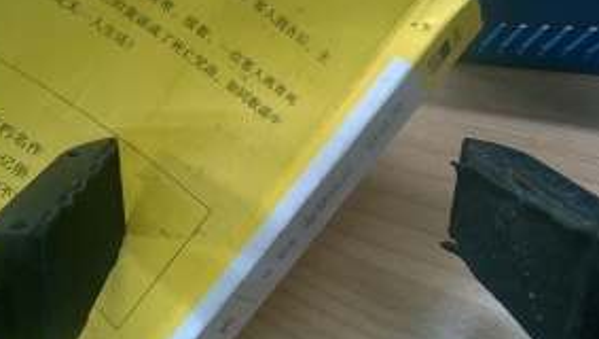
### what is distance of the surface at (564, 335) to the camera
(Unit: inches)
2.7

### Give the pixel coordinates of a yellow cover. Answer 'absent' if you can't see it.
(119, 22)

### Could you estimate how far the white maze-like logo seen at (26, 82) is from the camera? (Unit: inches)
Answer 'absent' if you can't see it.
absent

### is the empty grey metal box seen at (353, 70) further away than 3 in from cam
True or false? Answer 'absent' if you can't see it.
absent

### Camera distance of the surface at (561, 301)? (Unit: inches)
2.7

